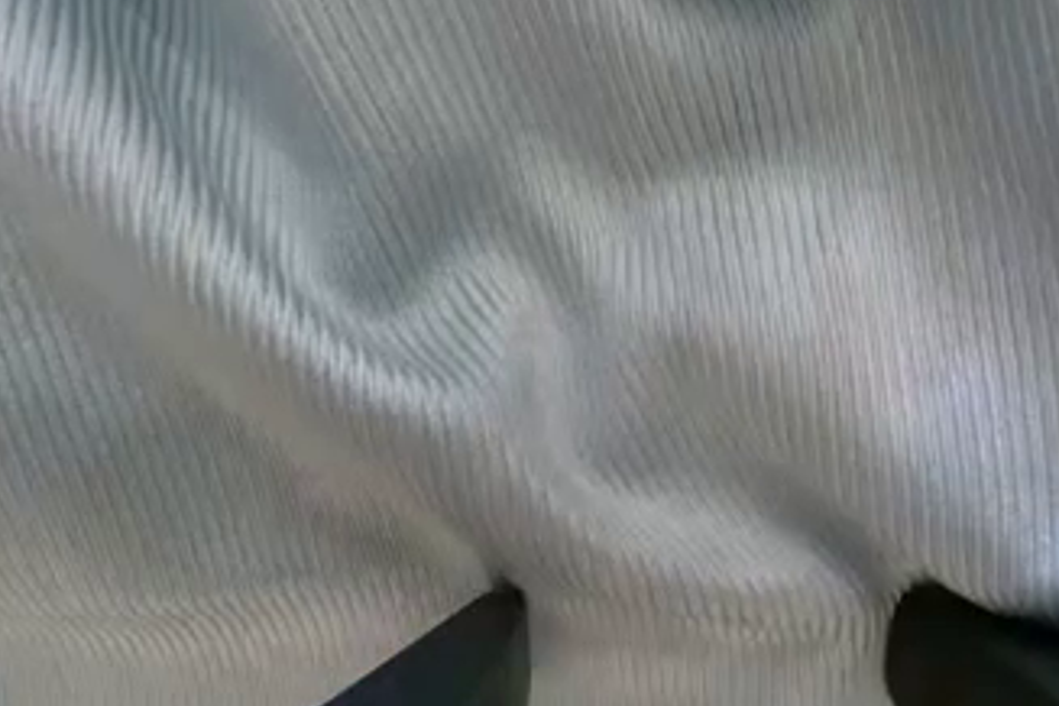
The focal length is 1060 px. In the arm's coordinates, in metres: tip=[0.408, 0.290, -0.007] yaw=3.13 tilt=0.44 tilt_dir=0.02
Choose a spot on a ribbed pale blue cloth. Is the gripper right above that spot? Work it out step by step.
Ribbed pale blue cloth: pixel (435, 312)
Where the gripper would land: (757, 645)
Error right in the image ≈ -0.028 m
Error up in the image ≈ 0.035 m
Image right, in the arm's axes = (cos(yaw), sin(yaw)) = (cos(3.13), sin(3.13)) = (-1.000, 0.012)
Image up, in the arm's axes = (-sin(yaw), cos(yaw)) = (-0.012, -1.000)
Move = error right × image right + error up × image up = -0.028 × (-1.000, 0.012) + 0.035 × (-0.012, -1.000) = (0.028, -0.035) m
Goal = tip + move = (0.408, 0.290) + (0.028, -0.035) = (0.436, 0.255) m
Distance to move = √(0.028² + (-0.035)²) = 0.045 m
Lined up (within 0.02 m)? 0.045 ≥ 0.02, so no
